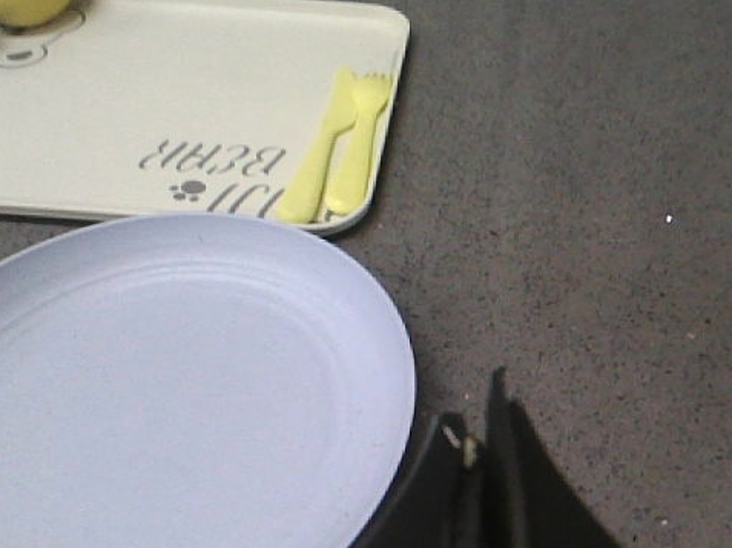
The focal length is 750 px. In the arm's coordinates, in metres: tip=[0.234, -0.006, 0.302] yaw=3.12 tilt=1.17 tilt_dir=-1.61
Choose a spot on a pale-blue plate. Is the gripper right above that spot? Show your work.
Pale-blue plate: pixel (164, 418)
Where the gripper would land: below the image
Gap right in the image ≈ -0.136 m
Gap up in the image ≈ 0.138 m
Image right, in the arm's axes = (cos(yaw), sin(yaw)) = (cos(3.12), sin(3.12)) = (-1.000, 0.022)
Image up, in the arm's axes = (-sin(yaw), cos(yaw)) = (-0.022, -1.000)
Move = gap right · image right + gap up · image up = -0.136 · (-1.000, 0.022) + 0.138 · (-0.022, -1.000) = (0.133, -0.141) m
Goal = tip + move = (0.234, -0.006) + (0.133, -0.141) = (0.367, -0.147) m
Length of the move = √(0.133² + (-0.141)²) = 0.194 m
Lined up (within 0.02 m)? 0.194 ≥ 0.02, so no
